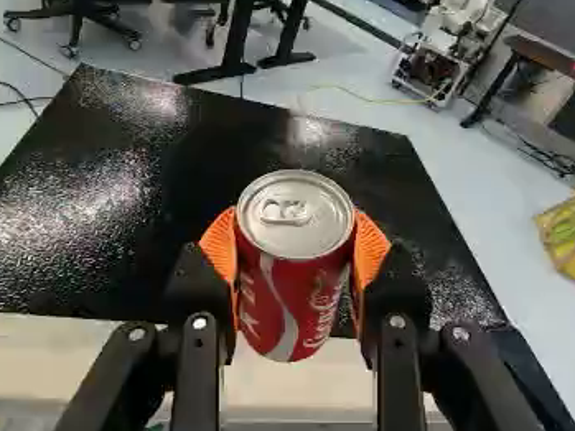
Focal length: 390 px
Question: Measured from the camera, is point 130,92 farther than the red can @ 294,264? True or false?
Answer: true

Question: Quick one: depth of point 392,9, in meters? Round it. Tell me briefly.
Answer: Roughly 4.9 m.

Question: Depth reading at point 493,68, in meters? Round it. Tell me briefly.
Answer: About 2.9 m from the camera.

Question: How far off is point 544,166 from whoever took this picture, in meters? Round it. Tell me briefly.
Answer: Maybe 2.8 m.

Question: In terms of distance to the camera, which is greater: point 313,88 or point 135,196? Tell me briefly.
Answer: My answer is point 313,88.

